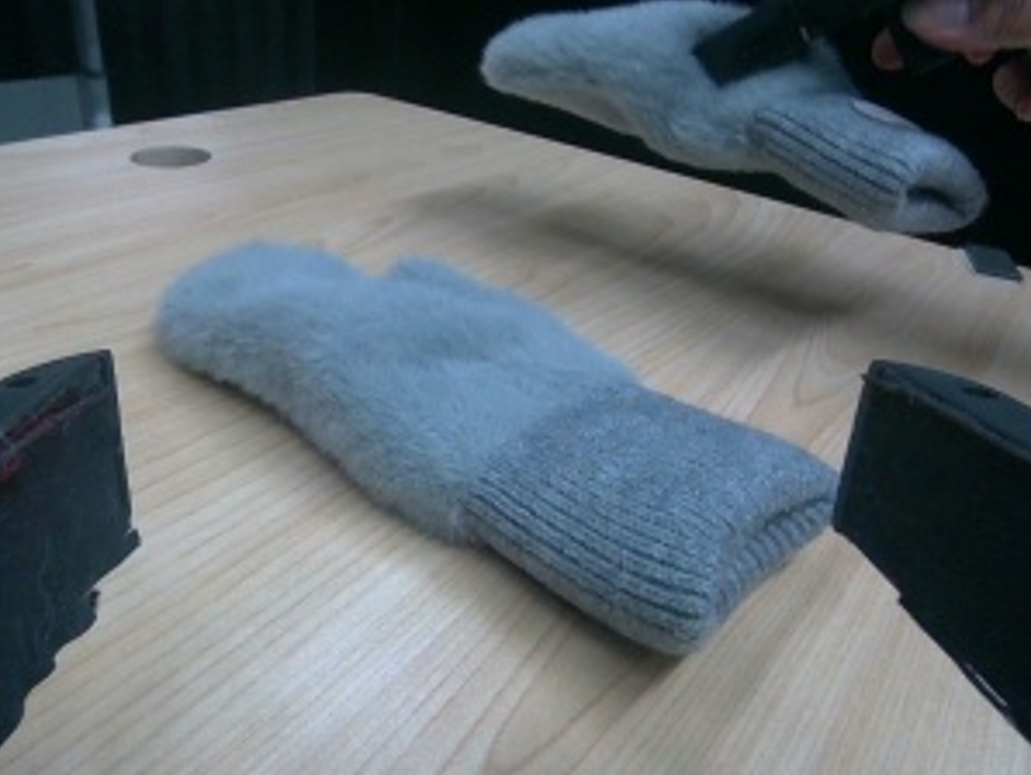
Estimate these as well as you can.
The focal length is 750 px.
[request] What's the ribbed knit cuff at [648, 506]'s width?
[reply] 6.3 centimetres.
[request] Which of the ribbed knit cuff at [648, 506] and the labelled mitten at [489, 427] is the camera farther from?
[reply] The labelled mitten.
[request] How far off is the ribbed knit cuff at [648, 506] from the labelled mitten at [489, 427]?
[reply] 5.1 centimetres.
